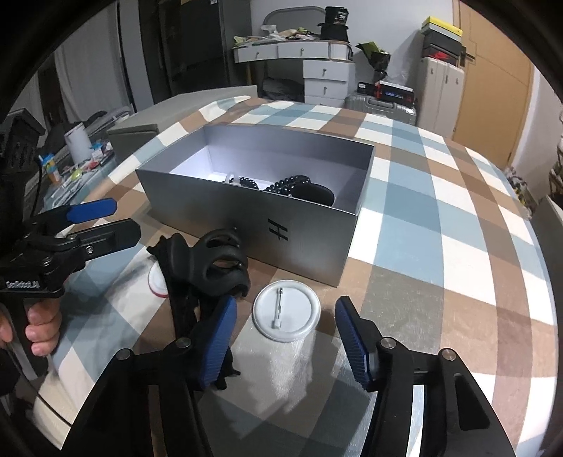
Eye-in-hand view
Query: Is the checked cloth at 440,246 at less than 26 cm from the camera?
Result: yes
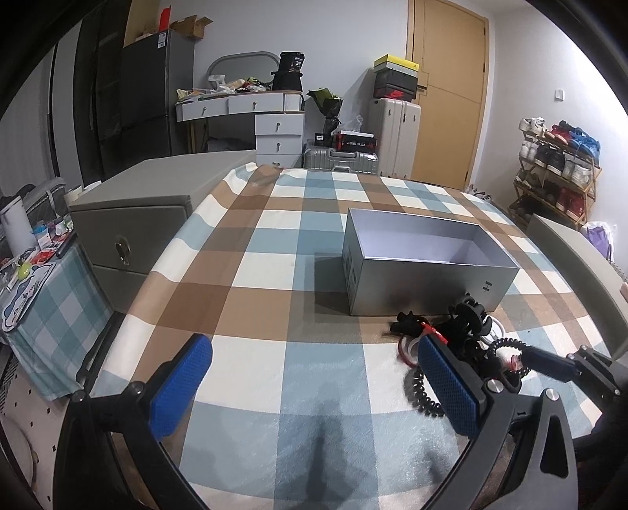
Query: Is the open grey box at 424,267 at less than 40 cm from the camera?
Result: yes
